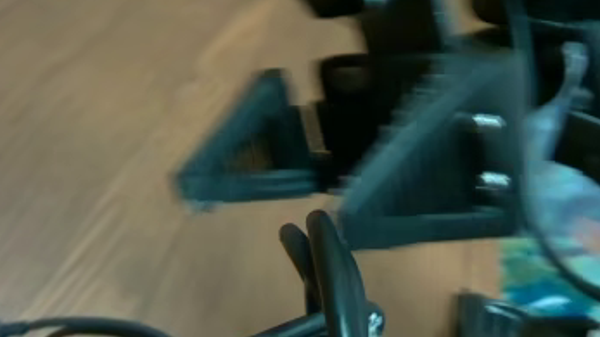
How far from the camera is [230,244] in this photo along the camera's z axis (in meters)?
0.544

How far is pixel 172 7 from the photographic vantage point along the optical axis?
741 mm

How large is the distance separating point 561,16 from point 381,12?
8.9 cm

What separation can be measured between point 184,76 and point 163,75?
0.023 metres

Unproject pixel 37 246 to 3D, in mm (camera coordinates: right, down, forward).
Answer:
(-212, 63, 481)

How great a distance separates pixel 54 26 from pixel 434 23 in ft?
1.761

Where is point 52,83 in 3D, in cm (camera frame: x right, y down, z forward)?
(-24.7, -8.6, 59.5)

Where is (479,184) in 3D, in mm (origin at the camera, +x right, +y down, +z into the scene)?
(62, 5, 188)

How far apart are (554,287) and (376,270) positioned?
2.423 ft

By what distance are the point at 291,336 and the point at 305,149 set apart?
0.535 feet

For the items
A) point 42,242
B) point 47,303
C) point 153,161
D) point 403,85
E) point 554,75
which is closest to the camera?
point 403,85

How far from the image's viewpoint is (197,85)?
667mm

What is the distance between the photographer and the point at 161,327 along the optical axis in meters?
0.472

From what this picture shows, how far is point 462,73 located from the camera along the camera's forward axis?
18.1cm

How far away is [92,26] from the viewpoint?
668 millimetres

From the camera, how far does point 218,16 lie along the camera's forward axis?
0.762 m

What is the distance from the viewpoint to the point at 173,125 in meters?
0.615

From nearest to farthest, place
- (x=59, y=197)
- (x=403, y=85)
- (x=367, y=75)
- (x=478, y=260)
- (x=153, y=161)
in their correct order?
(x=403, y=85) → (x=367, y=75) → (x=59, y=197) → (x=153, y=161) → (x=478, y=260)

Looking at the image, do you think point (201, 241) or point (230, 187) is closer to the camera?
point (230, 187)

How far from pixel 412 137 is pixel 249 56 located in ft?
1.917

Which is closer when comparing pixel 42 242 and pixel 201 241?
pixel 42 242

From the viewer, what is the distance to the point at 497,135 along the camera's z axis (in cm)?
18.4

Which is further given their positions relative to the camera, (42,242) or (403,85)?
(42,242)
